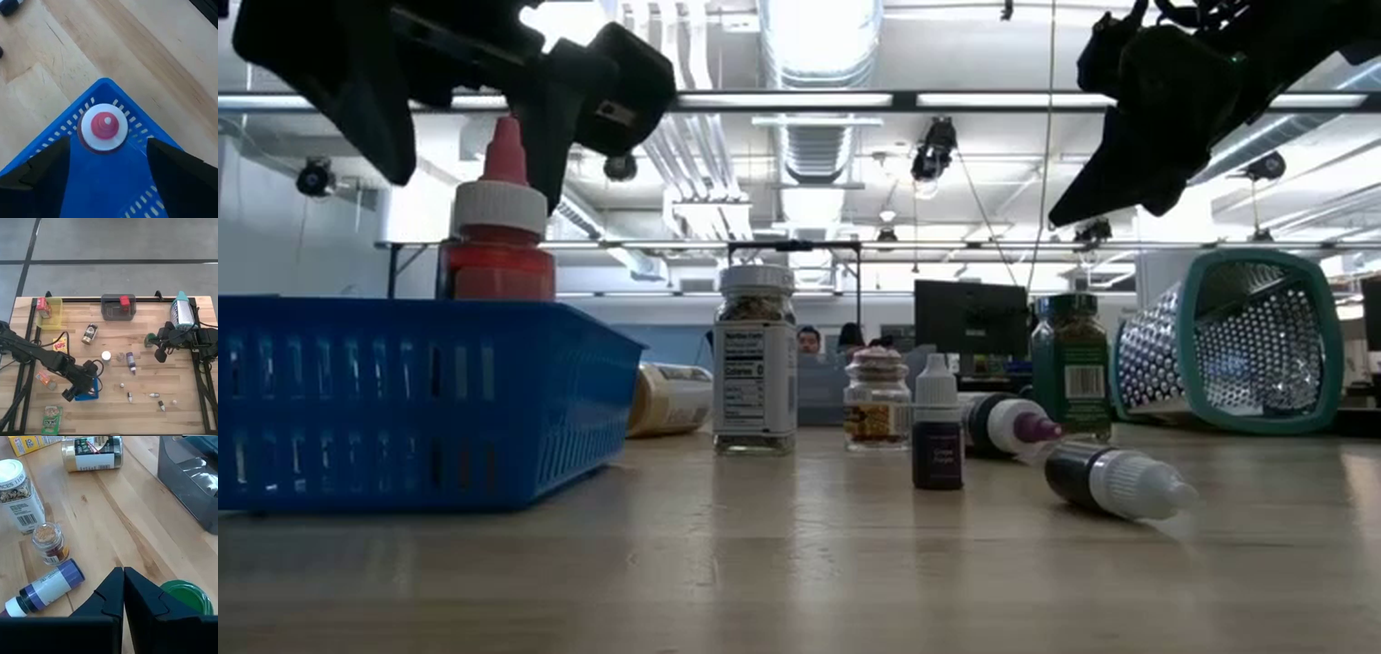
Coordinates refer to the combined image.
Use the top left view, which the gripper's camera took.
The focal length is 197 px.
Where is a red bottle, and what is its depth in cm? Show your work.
Location: (103, 126)
Endpoints: (102, 103), (102, 153)
Apparent size = 153 - 103 = 50 px
Physical size ≈ 2.8 cm
Depth = focal length · physical size / apparent size = 197 · 2.8 / 50 = 11.0 cm
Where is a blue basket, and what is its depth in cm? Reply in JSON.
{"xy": [38, 145], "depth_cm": 15.2}
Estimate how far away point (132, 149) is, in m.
0.202
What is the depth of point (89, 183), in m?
0.197
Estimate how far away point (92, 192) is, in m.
0.196
